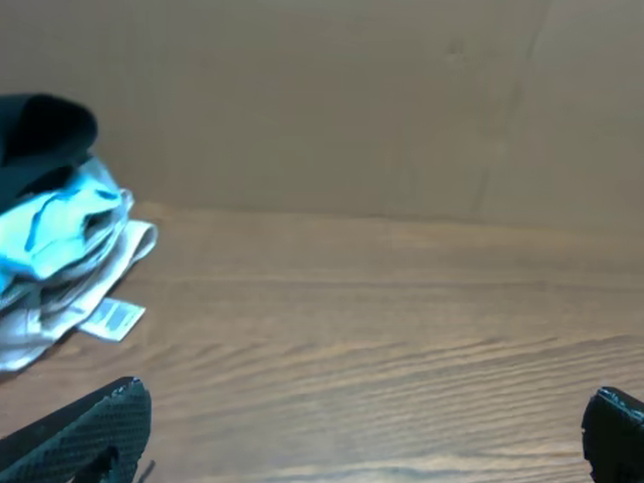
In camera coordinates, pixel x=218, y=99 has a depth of 21 in.
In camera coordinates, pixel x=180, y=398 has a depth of 13 in.
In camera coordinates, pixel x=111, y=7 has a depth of 18 in.
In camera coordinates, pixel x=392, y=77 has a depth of 21 in.
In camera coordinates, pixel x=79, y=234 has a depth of 14 in.
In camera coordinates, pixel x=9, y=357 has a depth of 13 in.
